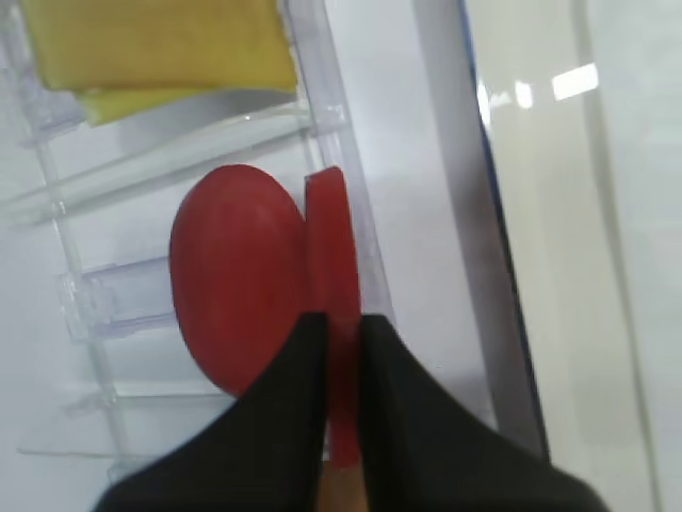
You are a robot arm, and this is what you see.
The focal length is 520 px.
Q: pixel (612, 200) vs pixel (382, 101), which is further away
A: Pixel (382, 101).
Q: the yellow cheese at (161, 44) vs pixel (601, 458), which is further away
A: Pixel (601, 458).
Q: pixel (69, 489) vs pixel (148, 160), which is further away
A: Pixel (69, 489).
Q: Pixel (455, 421) from the yellow cheese at (161, 44), distance?
A: 14.2 cm.
Q: Distance of pixel (455, 421) from the lens?
A: 7.4 cm.
